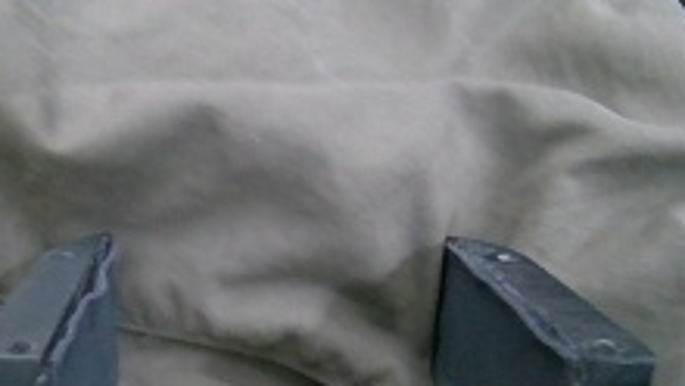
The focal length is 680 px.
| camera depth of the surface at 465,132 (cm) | 15 |
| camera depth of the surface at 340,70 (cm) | 15 |
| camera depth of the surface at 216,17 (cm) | 15 |
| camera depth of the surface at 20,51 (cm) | 12 |
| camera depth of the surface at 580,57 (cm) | 16 |
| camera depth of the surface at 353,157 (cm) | 12 |
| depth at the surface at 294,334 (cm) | 11 |
